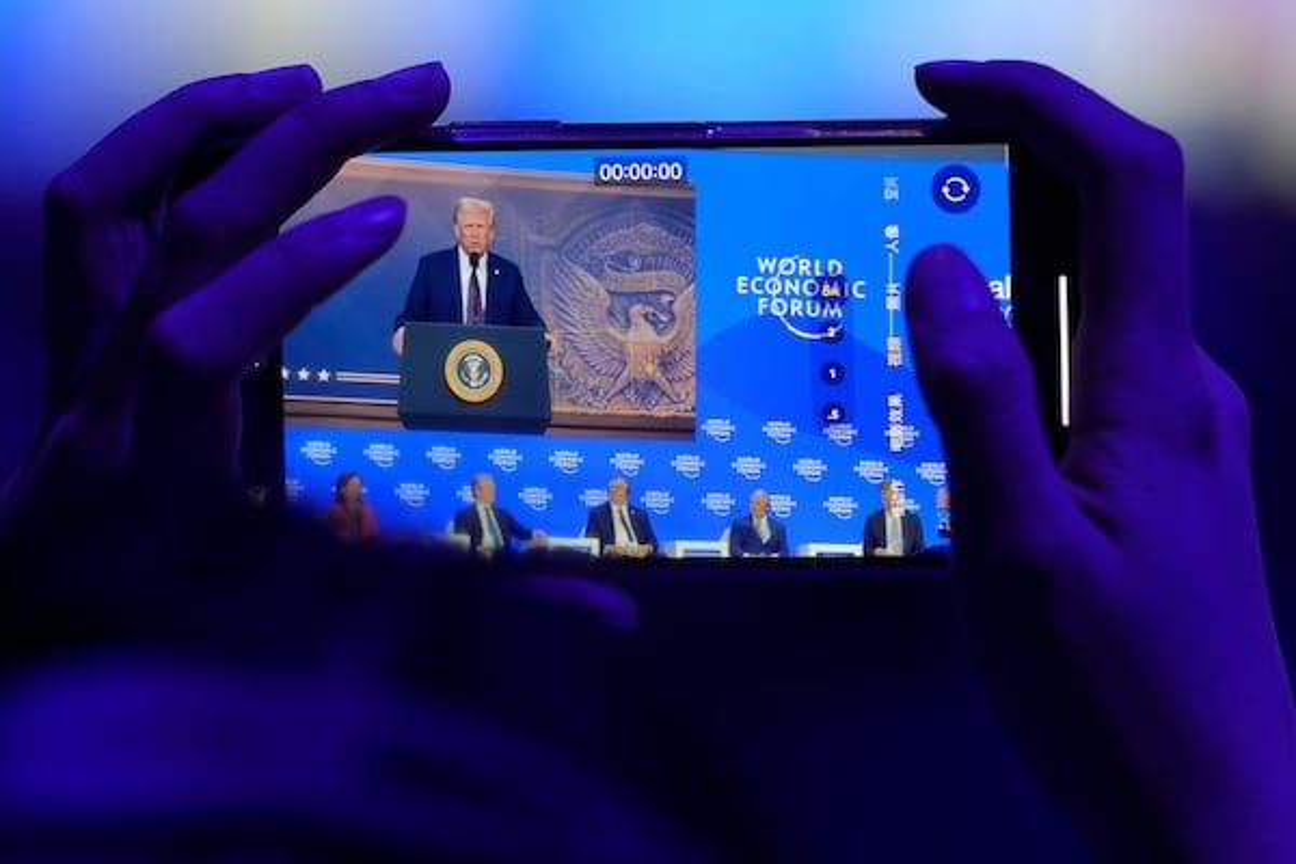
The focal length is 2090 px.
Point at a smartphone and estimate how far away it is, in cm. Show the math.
Position in the image: (675, 329)
Opposite edges: (253, 413), (1070, 271)
Apparent size = sqrt((1070 - 253)**2 + (413 - 271)**2) = 829 px
Physical size ~ 15.3 cm
Distance = focal length * physical size / apparent size = 2090 * 15.3 / 829 = 38.6 cm
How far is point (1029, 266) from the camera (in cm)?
37.3
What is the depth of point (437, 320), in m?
0.382
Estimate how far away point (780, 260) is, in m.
0.386
